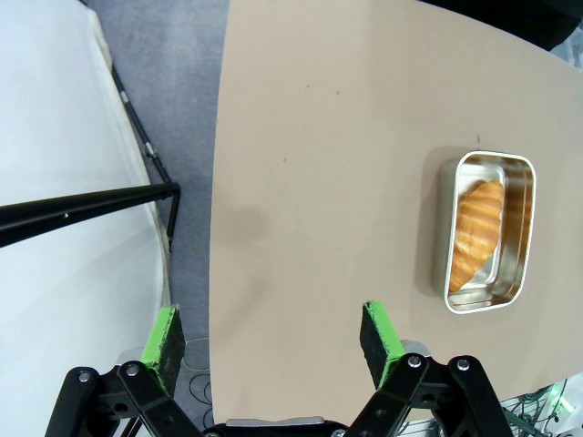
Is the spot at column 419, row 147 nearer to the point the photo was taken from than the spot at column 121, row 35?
Yes
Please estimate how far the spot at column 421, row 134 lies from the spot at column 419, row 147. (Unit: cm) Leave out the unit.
1.7
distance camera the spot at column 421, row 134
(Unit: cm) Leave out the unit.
35.8
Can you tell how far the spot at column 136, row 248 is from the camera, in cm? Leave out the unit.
96.9
